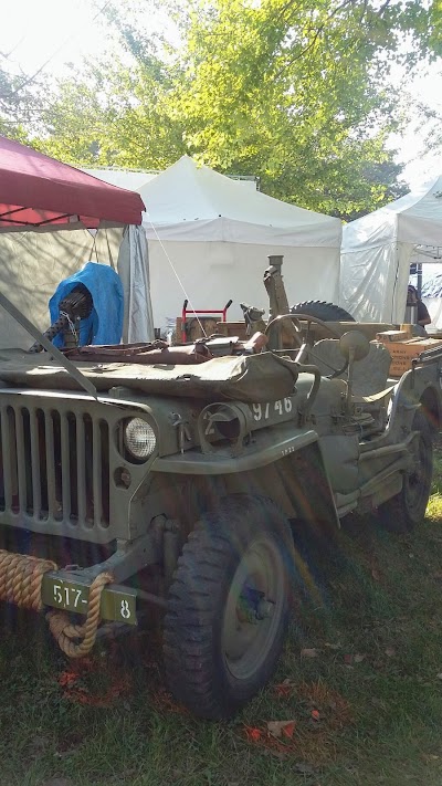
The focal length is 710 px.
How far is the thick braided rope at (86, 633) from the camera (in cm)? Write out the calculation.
Edge pixels: (49, 628), (112, 582)
Physical size: about 28.3 cm
Apparent size = sqrt((112 - 49)^2 + (628 - 582)^2) = 78 px
Depth = focal length * physical size / apparent size = 710 * 28.3 / 78 = 257.6 cm
